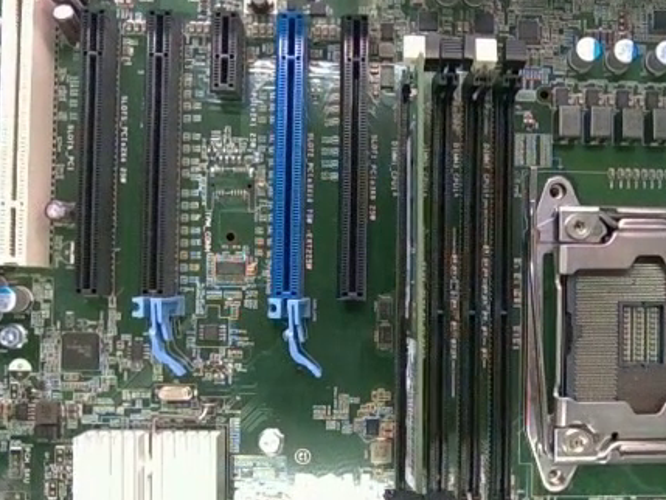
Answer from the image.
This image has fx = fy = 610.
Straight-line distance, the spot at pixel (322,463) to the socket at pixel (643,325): 116 millimeters.
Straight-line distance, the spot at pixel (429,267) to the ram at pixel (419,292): 9 millimeters.
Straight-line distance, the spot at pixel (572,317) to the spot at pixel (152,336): 133 millimeters.
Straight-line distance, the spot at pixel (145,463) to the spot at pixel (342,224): 97 millimeters.
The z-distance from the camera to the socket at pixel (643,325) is 192 millimeters.
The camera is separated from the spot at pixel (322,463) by 197 millimeters.
